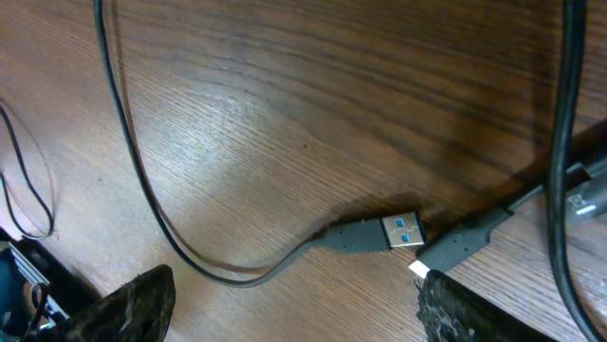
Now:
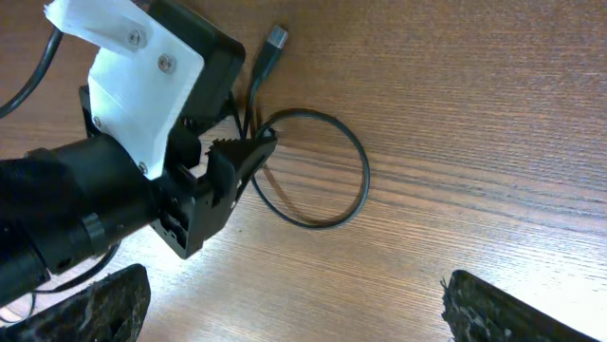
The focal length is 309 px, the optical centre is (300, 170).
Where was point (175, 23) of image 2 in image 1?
moved
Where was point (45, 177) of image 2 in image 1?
moved
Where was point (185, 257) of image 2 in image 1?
out of view
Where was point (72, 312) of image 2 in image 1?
on the gripper
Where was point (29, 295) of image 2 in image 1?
[47, 216]
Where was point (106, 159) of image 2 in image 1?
moved
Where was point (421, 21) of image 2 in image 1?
out of view
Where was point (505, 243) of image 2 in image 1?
out of view
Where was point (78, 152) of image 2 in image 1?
moved
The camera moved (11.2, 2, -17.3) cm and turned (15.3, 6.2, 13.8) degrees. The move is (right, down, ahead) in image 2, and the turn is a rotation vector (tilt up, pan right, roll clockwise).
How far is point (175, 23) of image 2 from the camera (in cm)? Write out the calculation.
In image 1: it moved, so can't triangulate
Depth ≈ 12.6 cm
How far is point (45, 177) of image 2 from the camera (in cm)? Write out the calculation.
In image 1: it moved, so can't triangulate
Depth ≈ 13.5 cm
